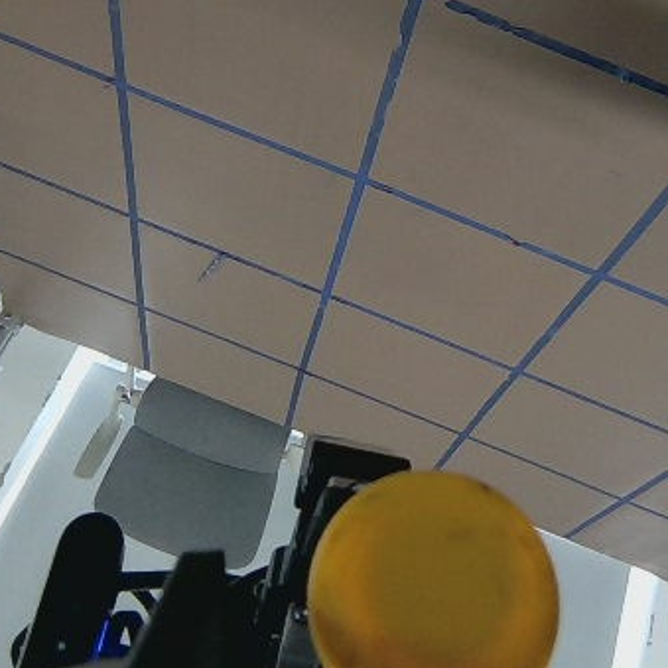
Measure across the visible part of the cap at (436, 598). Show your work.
Real size ≈ 4.1 cm
Opposite edges: (306, 598), (560, 598)
Size in pixels = 560 − 306 = 254 px
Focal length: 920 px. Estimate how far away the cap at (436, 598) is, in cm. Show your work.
Distance from the camera = focal length × real size / size in pixels = 920 × 4.1 / 254 = 14.9 cm
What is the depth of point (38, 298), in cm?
136.0
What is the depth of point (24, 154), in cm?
102.0
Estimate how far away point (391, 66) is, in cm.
71.8
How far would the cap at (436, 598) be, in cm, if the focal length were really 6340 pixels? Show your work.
Distance from the camera = focal length × real size / size in pixels = 6340 × 4.1 / 254 = 102.3 cm
